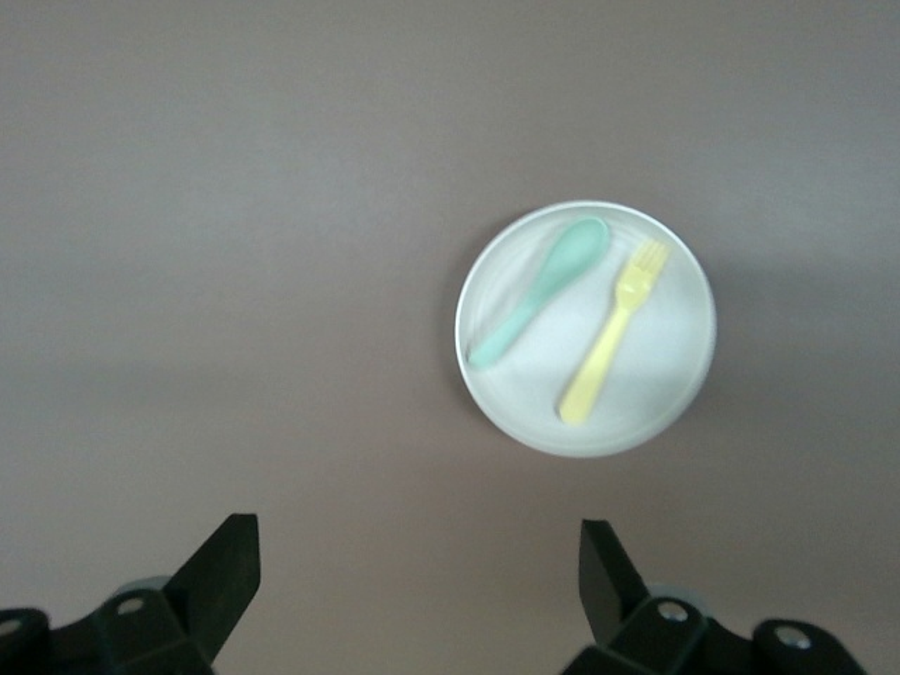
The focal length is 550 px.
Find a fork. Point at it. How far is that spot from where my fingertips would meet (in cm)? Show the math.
Where the fingertips would meet: at (420, 549), depth ≈ 16.4 cm
Fork: at (636, 281), depth ≈ 42.8 cm
Forward = object depth - fingertip depth = 42.8 - 16.4 = 26.4 cm
Right of the fingertips ≈ 15.3 cm
Down from the fingertips ≈ -11.1 cm
Distance = √(forward² + right² + down²) = √(26.4² + 15.3² + (-11.1)²) = 32.5 cm
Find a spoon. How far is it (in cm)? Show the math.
Position in the image: (582, 245)
Opposite edges: (467, 359), (604, 222)
Span in pixels = √((604 - 467)² + (359 - 222)²) = 194 px
Real span ≈ 15.0 cm
Distance = focal length × real span / span in pixels = 550 × 15.0 / 194 = 42.5 cm
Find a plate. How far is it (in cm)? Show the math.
Position in the image: (661, 364)
Opposite edges: (456, 329), (715, 329)
Span in pixels = 715 - 456 = 259 px
Real span ≈ 20.3 cm
Distance = focal length × real span / span in pixels = 550 × 20.3 / 259 = 43.1 cm
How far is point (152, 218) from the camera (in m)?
0.442
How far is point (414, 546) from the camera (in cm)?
48.4
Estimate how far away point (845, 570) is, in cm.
47.3
